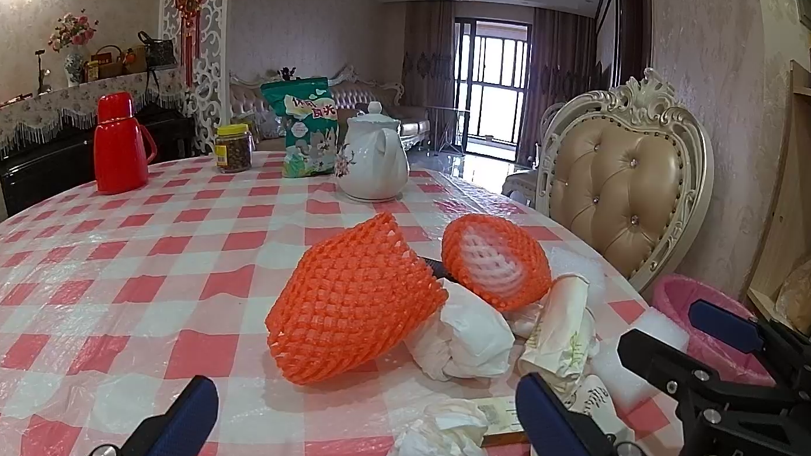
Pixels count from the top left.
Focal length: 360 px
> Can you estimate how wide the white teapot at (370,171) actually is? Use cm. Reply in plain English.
The width of the white teapot at (370,171) is 11.1 cm.
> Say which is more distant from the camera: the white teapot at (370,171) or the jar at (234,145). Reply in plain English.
In this photo, of the white teapot at (370,171) and the jar at (234,145), the more distant one is the jar.
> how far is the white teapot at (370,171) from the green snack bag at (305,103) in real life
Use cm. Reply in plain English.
The Euclidean distance from the green snack bag at (305,103) to the white teapot at (370,171) measures 28.4 cm.
